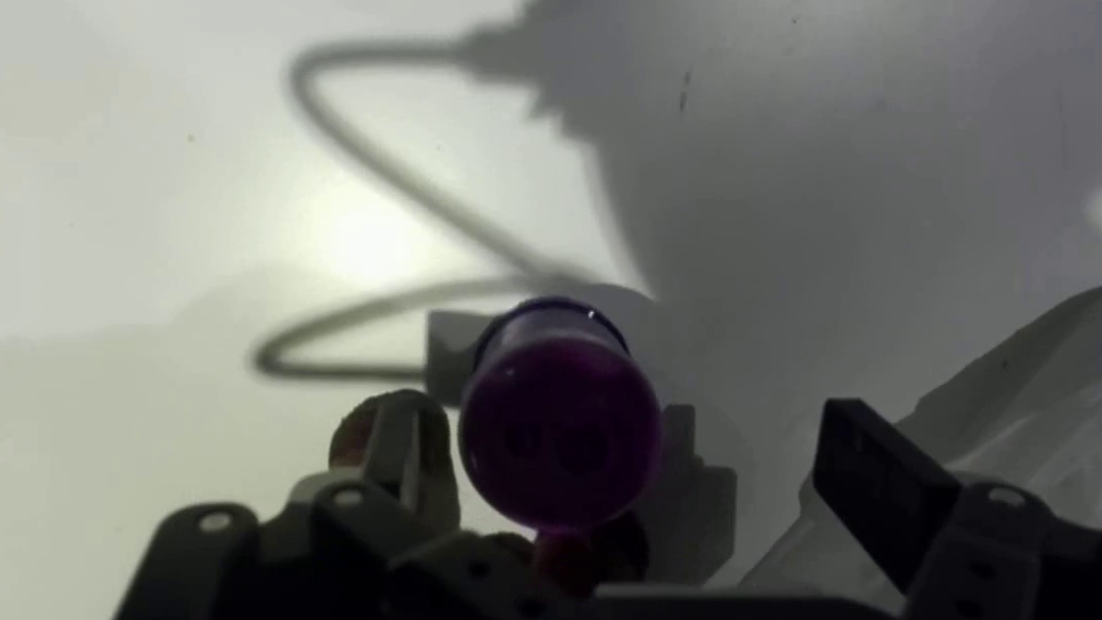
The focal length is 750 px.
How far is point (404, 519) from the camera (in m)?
0.109
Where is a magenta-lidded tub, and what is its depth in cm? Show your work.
Pixel: (560, 411)
Opposite edges: (465, 390), (659, 442)
Apparent size = sqrt((659 - 465)**2 + (442 - 390)**2) = 201 px
True size ~ 4.3 cm
Distance from the camera = focal length * true size / apparent size = 750 * 4.3 / 201 = 16.0 cm
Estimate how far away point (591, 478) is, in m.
0.161
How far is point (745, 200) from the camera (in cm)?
20.3
